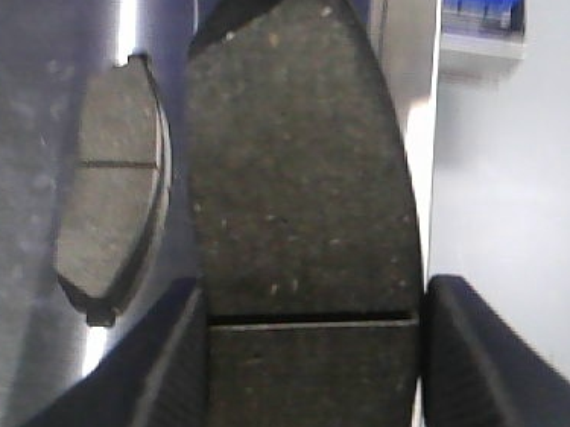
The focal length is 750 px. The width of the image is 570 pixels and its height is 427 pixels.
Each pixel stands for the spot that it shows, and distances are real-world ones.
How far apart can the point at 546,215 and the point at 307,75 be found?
3.688 feet

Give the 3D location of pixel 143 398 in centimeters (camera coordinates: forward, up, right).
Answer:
(8.6, -2.0, -1.5)

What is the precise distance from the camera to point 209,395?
0.390ft

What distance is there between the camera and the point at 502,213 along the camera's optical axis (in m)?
1.162

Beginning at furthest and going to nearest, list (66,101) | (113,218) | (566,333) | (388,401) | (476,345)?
(566,333) → (66,101) → (113,218) → (388,401) → (476,345)

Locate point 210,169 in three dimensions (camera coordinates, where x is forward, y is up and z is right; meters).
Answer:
(0.113, 0.007, -0.011)

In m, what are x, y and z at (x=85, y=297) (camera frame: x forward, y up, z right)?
(0.277, -0.030, -0.071)

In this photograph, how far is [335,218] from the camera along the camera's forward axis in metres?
0.114

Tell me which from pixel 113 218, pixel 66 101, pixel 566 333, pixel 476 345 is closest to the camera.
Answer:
pixel 476 345

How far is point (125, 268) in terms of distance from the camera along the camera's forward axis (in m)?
0.279

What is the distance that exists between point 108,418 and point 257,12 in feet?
0.190

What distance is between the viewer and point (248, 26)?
4.23 inches

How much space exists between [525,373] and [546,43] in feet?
4.308

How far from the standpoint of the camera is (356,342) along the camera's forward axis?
11.9 cm

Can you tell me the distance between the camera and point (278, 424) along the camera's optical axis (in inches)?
4.77

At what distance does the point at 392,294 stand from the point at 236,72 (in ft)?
0.137

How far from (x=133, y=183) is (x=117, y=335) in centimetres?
5.7

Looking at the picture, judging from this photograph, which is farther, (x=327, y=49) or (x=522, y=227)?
(x=522, y=227)

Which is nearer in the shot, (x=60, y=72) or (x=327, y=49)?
(x=327, y=49)

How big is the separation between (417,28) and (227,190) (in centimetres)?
22.5

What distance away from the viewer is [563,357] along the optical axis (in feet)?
3.513

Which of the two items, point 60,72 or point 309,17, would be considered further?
point 60,72

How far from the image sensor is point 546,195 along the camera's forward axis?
1.172 metres
